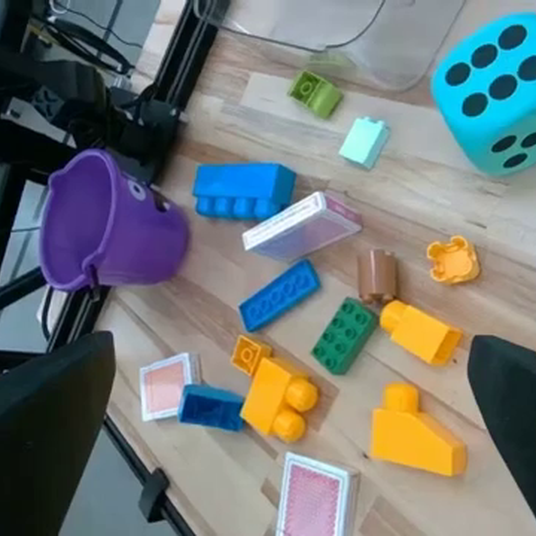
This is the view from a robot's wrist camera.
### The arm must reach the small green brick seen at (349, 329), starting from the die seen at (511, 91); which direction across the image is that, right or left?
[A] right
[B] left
B

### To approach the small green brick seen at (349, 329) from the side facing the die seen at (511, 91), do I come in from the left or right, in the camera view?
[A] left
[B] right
B

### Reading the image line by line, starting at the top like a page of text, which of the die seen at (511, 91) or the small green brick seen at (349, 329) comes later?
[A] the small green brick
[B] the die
A

